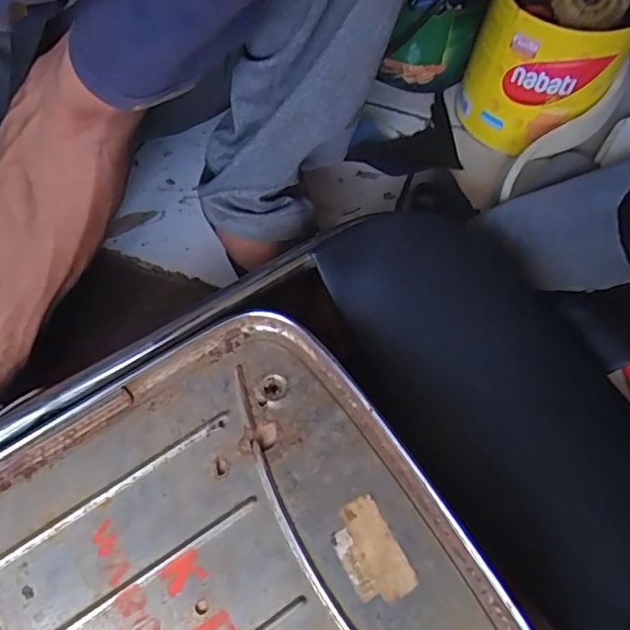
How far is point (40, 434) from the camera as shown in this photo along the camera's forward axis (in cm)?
38.2

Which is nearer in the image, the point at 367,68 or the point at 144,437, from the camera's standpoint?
the point at 367,68

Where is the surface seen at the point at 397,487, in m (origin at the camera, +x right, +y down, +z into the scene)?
(0.057, 0.121, 0.402)

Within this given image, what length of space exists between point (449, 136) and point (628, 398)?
327 millimetres

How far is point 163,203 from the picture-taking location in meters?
0.584

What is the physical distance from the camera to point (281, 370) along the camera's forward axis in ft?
1.405

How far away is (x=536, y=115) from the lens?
1.875 feet

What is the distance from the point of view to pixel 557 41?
0.486m

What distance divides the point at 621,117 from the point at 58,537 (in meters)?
0.653

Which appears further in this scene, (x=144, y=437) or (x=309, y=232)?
(x=309, y=232)

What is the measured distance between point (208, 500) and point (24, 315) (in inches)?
7.46

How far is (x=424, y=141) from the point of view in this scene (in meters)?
0.623

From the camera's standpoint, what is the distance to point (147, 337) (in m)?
0.420

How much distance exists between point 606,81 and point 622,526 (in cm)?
38.7

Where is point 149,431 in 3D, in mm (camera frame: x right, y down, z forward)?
(-119, 83, 408)

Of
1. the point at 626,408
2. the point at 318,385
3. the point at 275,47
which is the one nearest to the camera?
the point at 275,47

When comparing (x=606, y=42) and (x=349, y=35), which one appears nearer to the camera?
(x=349, y=35)

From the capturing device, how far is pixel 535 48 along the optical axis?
50.3 cm

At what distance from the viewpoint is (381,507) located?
39.6cm

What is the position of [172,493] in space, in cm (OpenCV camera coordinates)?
(-9.9, 12.3, 39.4)

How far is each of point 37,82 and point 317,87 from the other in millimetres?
176

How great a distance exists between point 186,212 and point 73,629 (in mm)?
376

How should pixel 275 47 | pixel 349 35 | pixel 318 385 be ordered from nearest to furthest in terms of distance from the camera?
pixel 349 35, pixel 275 47, pixel 318 385
